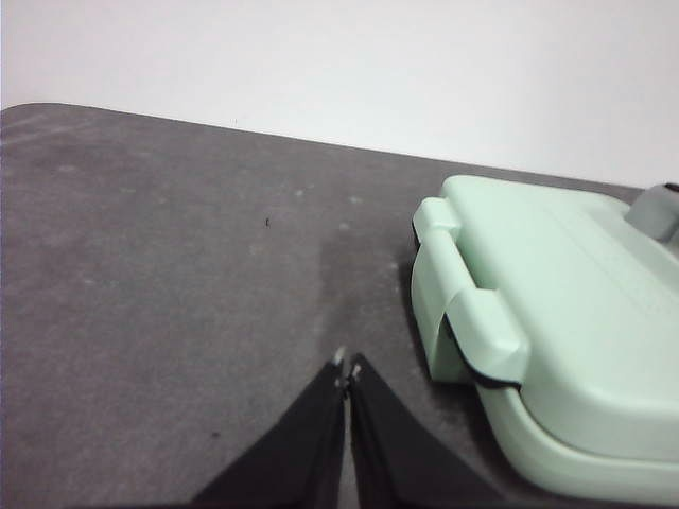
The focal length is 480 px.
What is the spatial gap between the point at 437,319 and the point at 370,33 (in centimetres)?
48.3

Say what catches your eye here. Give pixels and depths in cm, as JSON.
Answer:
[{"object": "flat hinged grill plate", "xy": [562, 308], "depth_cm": 24.6}]

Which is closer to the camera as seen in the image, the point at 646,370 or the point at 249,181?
the point at 646,370

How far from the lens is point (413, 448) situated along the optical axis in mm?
78

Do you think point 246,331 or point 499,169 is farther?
point 499,169

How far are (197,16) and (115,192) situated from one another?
28.6cm

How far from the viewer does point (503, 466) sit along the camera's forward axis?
0.859 ft

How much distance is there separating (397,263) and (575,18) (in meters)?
0.468

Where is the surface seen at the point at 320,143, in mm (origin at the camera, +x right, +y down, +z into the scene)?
(-39, -161, 698)

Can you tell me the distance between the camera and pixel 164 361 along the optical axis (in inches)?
11.28

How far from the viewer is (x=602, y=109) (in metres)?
0.714

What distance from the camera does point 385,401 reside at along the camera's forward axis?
9.3 centimetres

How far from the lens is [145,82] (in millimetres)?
644

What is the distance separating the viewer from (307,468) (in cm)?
7.3

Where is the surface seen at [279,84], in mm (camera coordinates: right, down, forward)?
(-93, -233, 660)

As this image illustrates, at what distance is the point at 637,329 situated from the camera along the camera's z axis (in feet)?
0.780

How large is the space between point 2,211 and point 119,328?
0.187 m

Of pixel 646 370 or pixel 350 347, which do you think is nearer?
pixel 646 370
